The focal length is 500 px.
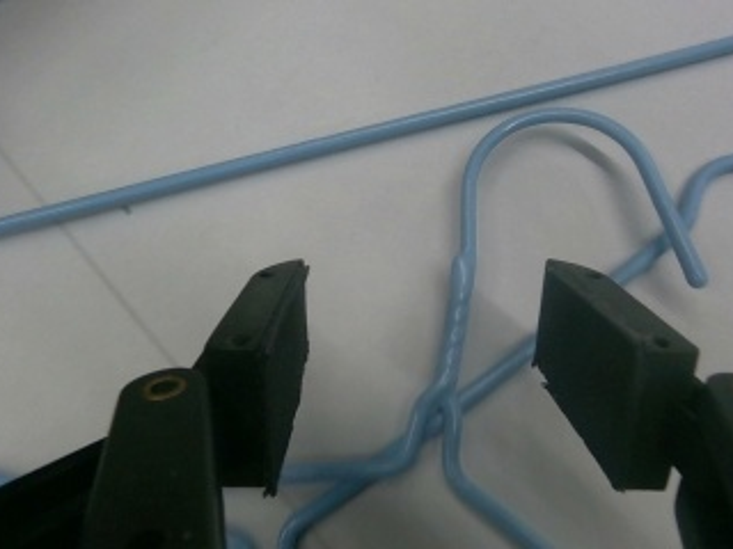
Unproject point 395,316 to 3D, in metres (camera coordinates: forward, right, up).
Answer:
(0.133, 0.008, -0.011)

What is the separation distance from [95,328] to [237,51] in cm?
9.7

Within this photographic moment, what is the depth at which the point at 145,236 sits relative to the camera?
14.9 cm

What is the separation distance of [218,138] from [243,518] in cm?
10.9

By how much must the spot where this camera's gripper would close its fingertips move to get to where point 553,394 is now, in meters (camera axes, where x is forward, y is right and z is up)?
(-0.020, 0.023, -0.014)

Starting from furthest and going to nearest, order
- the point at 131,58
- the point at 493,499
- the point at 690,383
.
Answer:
the point at 131,58 → the point at 493,499 → the point at 690,383

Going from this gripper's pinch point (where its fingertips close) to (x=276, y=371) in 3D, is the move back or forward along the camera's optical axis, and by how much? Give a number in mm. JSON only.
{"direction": "back", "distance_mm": 37}

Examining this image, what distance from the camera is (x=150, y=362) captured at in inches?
5.46

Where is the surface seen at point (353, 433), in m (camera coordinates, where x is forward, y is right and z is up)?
(0.126, -0.003, -0.041)

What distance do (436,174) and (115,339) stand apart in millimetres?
103

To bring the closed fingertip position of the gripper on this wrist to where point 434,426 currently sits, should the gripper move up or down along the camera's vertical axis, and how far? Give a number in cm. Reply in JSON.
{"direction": "down", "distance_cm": 3.0}

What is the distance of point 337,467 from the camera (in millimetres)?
124

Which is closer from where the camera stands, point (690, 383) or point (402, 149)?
point (690, 383)

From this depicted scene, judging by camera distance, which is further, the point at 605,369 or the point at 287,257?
the point at 287,257

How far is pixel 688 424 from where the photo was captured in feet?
0.218

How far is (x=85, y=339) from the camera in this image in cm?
14.3

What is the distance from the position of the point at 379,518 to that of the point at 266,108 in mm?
122

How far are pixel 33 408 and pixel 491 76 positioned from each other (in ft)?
0.534

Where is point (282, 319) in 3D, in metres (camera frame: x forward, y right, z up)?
(0.080, -0.013, -0.007)

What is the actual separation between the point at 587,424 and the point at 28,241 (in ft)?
0.532

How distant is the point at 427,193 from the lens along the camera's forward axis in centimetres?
14.1

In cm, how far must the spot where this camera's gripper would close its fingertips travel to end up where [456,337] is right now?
2.2

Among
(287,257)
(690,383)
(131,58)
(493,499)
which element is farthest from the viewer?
(131,58)

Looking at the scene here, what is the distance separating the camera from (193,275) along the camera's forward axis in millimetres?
144

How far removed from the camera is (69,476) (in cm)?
6.3

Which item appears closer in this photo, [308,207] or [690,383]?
[690,383]

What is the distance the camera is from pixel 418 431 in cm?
12.3
